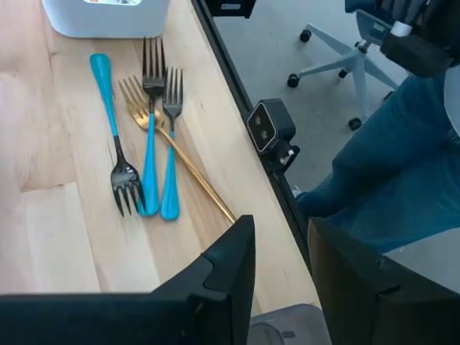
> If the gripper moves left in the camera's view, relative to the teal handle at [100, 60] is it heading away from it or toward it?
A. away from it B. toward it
B
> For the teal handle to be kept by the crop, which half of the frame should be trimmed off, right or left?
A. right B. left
A
